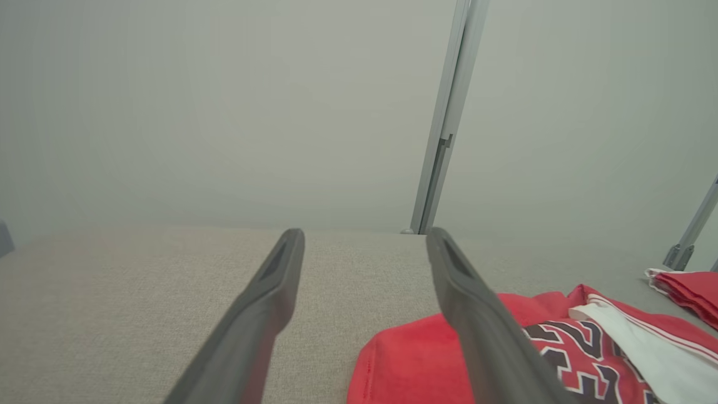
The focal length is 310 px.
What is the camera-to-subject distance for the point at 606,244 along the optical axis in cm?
95.3

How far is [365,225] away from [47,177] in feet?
2.266

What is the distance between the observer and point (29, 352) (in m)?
0.229

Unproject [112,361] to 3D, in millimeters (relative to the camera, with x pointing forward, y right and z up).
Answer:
(228, -188, -121)

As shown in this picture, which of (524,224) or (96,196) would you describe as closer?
(96,196)

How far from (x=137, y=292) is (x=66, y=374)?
0.095 metres

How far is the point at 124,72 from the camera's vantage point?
1.938ft

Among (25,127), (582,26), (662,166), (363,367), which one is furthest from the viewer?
(662,166)

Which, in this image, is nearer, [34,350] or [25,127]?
[34,350]

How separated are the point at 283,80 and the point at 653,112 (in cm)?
97.5

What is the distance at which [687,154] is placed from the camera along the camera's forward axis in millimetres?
859

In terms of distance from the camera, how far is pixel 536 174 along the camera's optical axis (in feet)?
2.717

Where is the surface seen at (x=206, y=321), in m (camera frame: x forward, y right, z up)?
(0.273, -0.136, -0.107)

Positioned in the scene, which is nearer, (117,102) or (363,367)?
(363,367)

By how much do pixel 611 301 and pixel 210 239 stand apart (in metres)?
0.493

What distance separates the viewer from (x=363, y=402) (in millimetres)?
196

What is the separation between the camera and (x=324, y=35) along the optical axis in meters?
0.626

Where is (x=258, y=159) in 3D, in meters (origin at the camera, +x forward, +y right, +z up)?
(0.694, -0.221, 0.093)

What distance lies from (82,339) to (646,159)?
124.7 centimetres

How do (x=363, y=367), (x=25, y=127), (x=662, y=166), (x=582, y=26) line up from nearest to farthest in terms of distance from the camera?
1. (x=363, y=367)
2. (x=25, y=127)
3. (x=582, y=26)
4. (x=662, y=166)

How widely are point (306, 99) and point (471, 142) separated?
412 mm

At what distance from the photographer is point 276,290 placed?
7.7cm

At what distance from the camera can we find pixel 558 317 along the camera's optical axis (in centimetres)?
27.4
